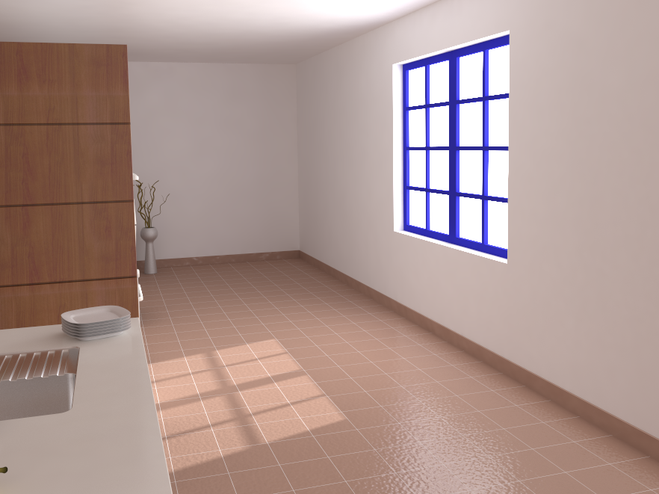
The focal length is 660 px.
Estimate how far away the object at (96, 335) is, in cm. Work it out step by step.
Edges: (62, 330), (129, 329)
Actual span ≈ 24.5 cm
Apparent span = √((129 - 62)² + (330 - 329)²) = 67 px
Depth = focal length · actual span / apparent span = 660 · 24.5 / 67 = 241.3 cm
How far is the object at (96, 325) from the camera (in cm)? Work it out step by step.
Edges: (62, 328), (130, 325)
Actual span ≈ 25.1 cm
Apparent span = √((130 - 62)² + (328 - 325)²) = 68 px
Depth = focal length · actual span / apparent span = 660 · 25.1 / 68 = 243.6 cm
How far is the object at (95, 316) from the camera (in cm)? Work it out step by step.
Edges: (62, 319), (127, 310)
Actual span ≈ 24.0 cm
Apparent span = √((127 - 62)² + (319 - 310)²) = 66 px
Depth = focal length · actual span / apparent span = 660 · 24.0 / 66 = 240.0 cm
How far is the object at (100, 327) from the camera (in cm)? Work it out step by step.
Edges: (62, 329), (130, 326)
Actual span ≈ 25.1 cm
Apparent span = √((130 - 62)² + (329 - 326)²) = 68 px
Depth = focal length · actual span / apparent span = 660 · 25.1 / 68 = 243.6 cm
